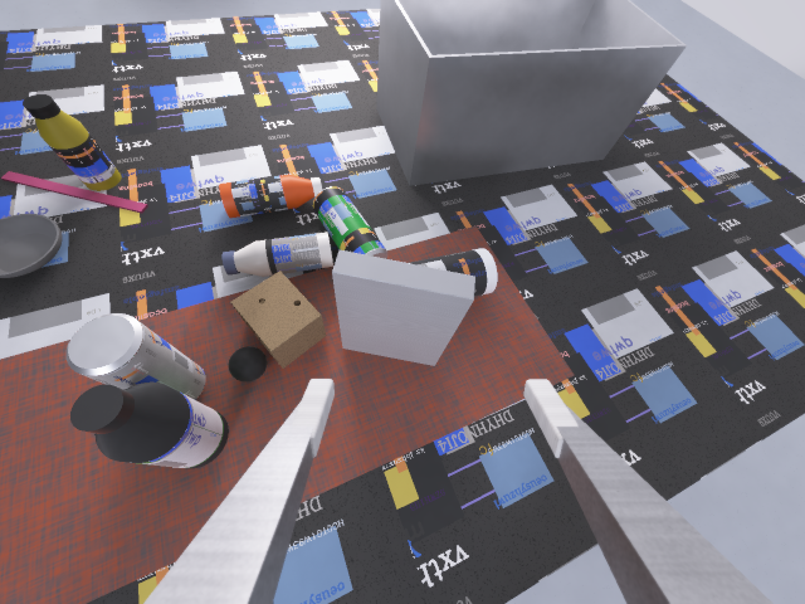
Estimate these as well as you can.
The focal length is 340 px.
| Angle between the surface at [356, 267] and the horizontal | 0 deg |
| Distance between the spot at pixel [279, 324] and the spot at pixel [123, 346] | 13.3 cm |
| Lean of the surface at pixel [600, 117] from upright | 0 deg |
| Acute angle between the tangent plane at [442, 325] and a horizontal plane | 90 deg |
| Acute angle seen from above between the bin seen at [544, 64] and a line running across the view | 17 deg |
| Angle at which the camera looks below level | 61 deg |
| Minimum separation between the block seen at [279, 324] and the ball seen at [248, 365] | 0.6 cm |
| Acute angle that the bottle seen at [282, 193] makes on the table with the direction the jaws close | 18 deg |
